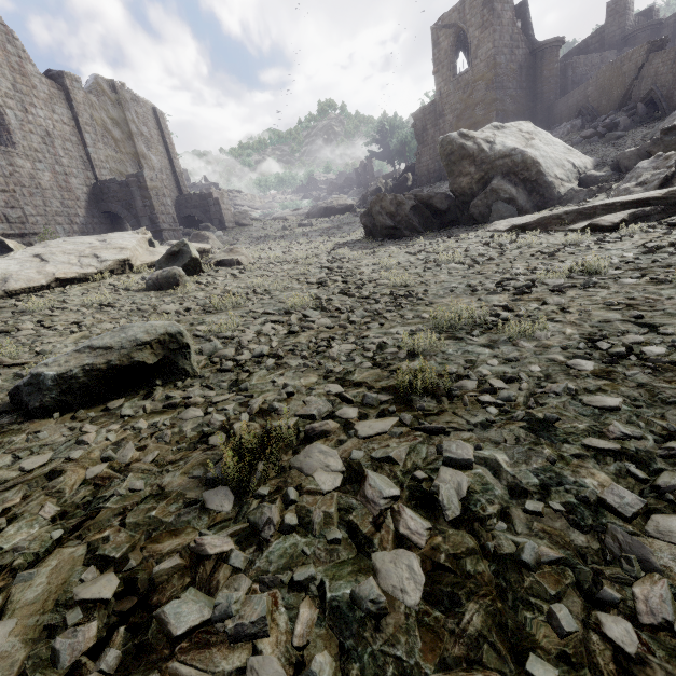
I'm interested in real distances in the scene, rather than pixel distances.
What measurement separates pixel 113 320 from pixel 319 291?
305 centimetres

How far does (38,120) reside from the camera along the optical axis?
16601 millimetres

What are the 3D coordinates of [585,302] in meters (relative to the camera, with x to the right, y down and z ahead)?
(2.36, -0.34, 3.29)

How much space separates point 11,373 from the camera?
3.17 m

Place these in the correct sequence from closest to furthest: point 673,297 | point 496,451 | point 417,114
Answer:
point 496,451, point 673,297, point 417,114

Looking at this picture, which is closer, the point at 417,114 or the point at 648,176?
the point at 648,176

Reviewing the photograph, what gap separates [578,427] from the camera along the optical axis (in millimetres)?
1609

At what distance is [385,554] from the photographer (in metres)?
1.12

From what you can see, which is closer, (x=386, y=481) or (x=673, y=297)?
(x=386, y=481)

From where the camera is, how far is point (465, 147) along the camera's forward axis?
40.0 ft

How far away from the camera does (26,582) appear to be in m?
1.18

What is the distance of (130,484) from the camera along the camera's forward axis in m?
1.57

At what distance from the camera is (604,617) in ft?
2.92

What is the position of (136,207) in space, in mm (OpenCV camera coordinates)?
(-11216, -7254, 19238)

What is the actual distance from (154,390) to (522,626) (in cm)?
253

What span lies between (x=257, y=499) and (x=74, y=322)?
478 centimetres

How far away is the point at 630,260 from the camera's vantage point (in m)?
4.43

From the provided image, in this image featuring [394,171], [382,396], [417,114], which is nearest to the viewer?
[382,396]

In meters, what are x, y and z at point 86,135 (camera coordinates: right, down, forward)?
(-13.91, -11.22, 19.17)

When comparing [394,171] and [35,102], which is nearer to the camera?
[35,102]

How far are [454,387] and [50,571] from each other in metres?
2.02

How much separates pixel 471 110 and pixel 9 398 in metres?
32.1

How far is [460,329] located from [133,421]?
2.65 metres
